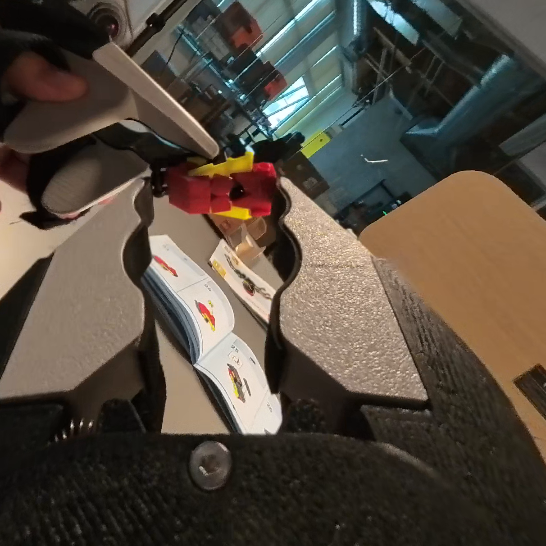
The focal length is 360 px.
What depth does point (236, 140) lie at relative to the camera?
14.809 ft

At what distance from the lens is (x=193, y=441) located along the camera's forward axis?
57mm

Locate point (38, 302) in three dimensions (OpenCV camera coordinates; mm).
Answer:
(-53, 6, 75)

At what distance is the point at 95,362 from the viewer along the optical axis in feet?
0.220

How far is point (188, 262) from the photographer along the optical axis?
402 mm

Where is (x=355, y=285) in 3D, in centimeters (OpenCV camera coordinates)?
(1.8, 0.2, 9.1)

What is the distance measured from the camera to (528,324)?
1.755ft

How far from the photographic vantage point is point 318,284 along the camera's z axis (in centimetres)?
9.0

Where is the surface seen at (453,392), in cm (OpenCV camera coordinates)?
(3.0, 1.9, 7.3)

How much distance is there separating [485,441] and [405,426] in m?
0.011

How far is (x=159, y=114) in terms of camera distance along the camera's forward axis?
12.8 cm

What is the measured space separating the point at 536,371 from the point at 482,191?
9.40 inches

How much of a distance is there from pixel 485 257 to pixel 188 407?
0.454 meters

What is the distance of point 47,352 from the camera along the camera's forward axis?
67 mm

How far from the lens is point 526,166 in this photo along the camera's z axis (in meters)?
3.513

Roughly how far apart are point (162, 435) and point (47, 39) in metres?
0.154
